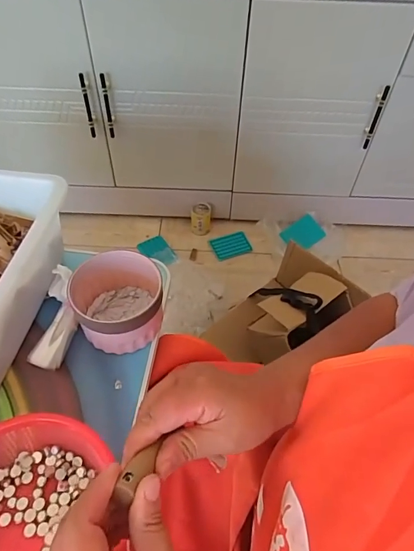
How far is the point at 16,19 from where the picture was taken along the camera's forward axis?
885 mm

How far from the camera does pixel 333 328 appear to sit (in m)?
0.405

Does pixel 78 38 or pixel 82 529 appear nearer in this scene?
pixel 82 529

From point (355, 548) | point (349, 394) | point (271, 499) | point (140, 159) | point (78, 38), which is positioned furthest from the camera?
point (140, 159)

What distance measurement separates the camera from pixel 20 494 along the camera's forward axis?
0.405m

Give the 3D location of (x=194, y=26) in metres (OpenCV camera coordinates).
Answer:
(-0.027, -0.564, 0.887)

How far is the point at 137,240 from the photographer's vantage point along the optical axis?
4.282ft

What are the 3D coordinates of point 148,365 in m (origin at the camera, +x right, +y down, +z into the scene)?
(-0.076, 0.116, 0.514)

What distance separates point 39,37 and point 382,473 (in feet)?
3.535

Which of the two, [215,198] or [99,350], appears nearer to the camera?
[99,350]

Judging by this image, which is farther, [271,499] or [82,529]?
[271,499]

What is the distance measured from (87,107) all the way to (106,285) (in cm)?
68.1

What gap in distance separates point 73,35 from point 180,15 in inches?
9.96

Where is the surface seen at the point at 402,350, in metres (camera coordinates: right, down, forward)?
(0.132, 0.051, 0.270)

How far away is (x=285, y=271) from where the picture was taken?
0.973 m

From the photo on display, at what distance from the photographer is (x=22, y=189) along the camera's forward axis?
538mm

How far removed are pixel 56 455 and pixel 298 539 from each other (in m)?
0.280

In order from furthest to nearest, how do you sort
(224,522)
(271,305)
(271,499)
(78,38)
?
(78,38) > (271,305) > (224,522) > (271,499)

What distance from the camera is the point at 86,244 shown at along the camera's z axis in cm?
131.4

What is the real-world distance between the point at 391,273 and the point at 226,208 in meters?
0.544

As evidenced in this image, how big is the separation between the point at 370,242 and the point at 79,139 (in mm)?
956

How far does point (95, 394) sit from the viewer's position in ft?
1.567

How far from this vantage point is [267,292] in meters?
0.916
